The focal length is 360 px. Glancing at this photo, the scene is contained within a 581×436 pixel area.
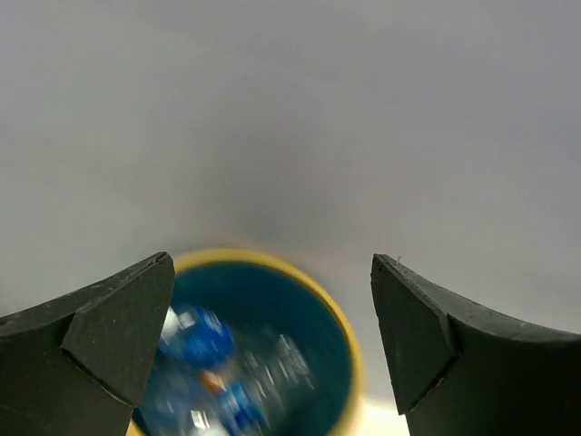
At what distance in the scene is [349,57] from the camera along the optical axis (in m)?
0.295

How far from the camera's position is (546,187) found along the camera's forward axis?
1.150 ft

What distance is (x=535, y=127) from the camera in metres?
0.316

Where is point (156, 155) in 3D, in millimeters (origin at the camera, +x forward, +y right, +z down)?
(361, -129, -67)

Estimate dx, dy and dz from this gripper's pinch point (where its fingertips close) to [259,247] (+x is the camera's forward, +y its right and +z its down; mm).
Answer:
(279, -24, 14)

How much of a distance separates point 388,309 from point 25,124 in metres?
0.390

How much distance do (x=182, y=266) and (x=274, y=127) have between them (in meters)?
0.189

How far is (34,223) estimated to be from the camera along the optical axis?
0.432 meters

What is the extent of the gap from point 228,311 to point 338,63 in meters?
0.317

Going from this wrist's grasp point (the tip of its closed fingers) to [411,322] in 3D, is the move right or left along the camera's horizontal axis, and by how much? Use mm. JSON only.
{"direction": "right", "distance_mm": 42}

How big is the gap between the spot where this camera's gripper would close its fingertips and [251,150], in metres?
0.220

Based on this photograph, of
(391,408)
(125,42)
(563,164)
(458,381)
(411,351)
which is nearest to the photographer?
(458,381)

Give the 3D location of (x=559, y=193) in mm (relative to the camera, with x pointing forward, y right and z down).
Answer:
(353, 277, -28)

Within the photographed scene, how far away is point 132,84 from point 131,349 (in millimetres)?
280

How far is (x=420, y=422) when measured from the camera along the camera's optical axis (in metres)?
0.094

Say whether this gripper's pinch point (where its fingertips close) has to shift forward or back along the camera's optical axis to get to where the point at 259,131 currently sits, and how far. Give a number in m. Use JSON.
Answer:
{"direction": "forward", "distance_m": 0.189}

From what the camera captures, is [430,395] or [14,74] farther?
[14,74]

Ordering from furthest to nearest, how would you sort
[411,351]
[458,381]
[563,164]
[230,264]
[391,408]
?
[391,408] > [230,264] > [563,164] > [411,351] > [458,381]

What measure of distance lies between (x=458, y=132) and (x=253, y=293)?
11.42 inches

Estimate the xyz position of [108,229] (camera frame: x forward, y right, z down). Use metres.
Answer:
(0.428, -0.212, 0.010)

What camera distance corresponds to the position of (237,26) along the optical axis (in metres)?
0.288

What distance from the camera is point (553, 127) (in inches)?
12.40

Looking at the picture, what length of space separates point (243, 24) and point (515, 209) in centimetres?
32.1

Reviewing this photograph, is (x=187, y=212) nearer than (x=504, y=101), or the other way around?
(x=504, y=101)

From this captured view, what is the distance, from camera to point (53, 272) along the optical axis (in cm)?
48.8

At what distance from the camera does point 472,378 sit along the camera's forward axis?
6.8 cm

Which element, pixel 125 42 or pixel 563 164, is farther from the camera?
pixel 563 164
